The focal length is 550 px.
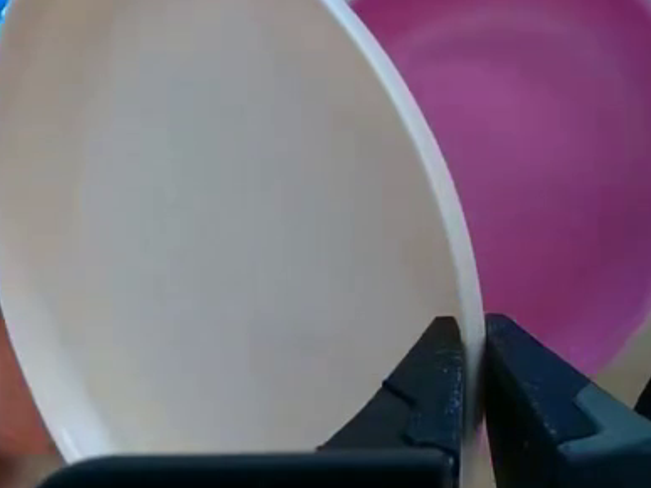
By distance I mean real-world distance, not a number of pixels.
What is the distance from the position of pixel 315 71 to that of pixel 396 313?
0.184ft

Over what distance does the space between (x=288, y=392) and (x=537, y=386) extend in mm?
85

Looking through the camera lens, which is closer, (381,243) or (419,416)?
(419,416)

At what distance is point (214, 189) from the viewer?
0.153 m

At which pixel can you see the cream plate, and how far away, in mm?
[207, 196], 155 mm

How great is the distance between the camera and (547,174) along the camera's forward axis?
186mm

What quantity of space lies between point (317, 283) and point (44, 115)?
0.341ft

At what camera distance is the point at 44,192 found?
0.618ft

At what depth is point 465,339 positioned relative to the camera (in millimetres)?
91

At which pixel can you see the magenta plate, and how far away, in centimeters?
(594, 162), 17.3 centimeters

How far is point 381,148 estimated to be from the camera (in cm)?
11.4

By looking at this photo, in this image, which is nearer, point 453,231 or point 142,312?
point 453,231

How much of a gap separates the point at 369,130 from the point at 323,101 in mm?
14

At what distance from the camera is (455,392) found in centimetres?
7.1

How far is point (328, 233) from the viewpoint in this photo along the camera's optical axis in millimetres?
131

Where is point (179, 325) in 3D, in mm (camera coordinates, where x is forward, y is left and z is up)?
(169, 42, -24)

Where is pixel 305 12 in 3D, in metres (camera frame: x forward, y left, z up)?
(0.119, 0.004, 0.049)

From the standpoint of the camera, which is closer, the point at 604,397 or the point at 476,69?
the point at 604,397

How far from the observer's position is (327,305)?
13.4cm
